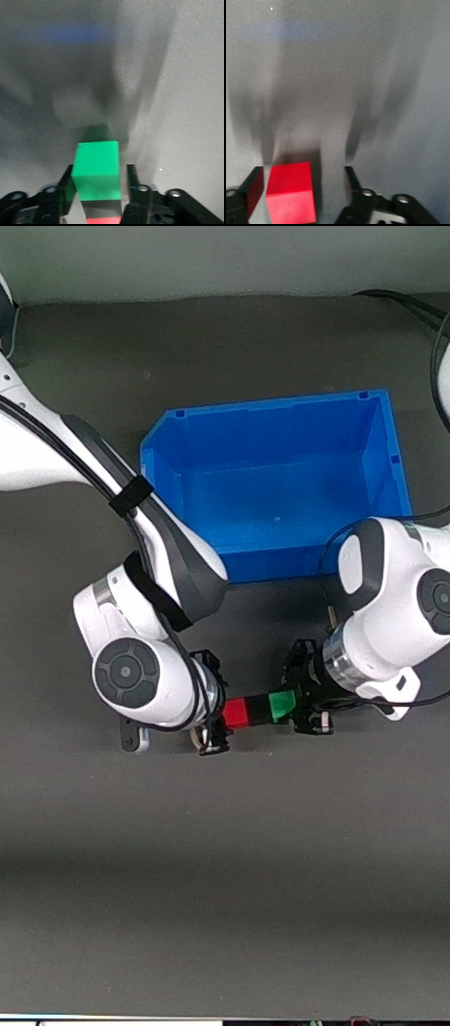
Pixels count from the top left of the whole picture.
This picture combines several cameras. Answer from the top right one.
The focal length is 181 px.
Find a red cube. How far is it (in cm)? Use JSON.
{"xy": [291, 194], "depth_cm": 12.4}
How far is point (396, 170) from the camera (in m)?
0.171
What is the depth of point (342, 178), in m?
0.168
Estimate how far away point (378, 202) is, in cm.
10.6
